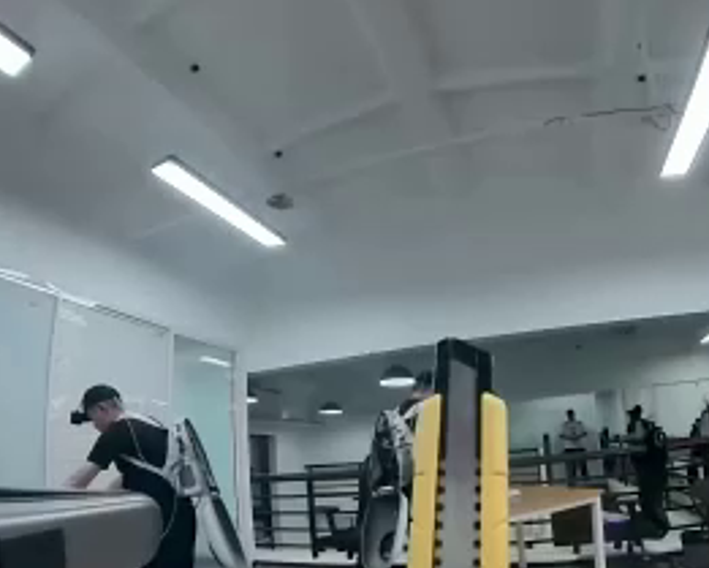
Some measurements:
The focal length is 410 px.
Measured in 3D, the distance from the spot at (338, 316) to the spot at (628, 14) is three hundred seventy-three centimetres.
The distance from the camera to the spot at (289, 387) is six hundred thirty-three centimetres.
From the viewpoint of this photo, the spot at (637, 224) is three hundred fifty-one centimetres away.
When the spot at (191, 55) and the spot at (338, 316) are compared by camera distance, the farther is the spot at (338, 316).
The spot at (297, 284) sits four hundred eighty-eight centimetres from the camera.
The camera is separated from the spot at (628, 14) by two hundred thirty-one centimetres.
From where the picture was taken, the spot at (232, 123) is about three hundred fifty-four centimetres away.
